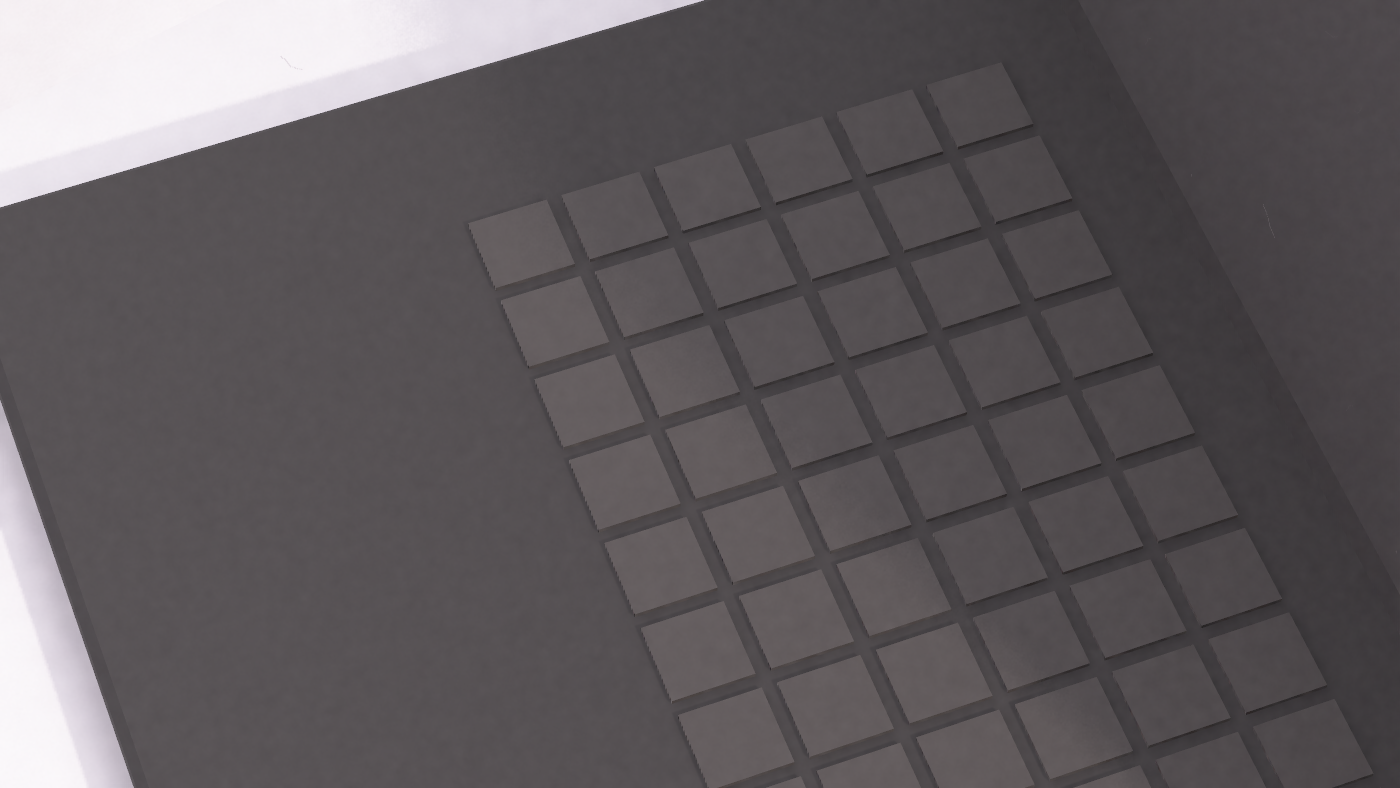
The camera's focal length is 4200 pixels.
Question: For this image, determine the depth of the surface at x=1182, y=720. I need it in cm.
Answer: 74.7

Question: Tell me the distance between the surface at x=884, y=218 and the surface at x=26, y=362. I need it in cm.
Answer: 16.5

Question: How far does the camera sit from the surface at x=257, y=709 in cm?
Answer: 74.7

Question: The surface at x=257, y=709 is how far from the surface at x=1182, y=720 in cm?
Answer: 16.5

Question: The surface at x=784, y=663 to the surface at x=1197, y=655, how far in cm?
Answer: 7.4

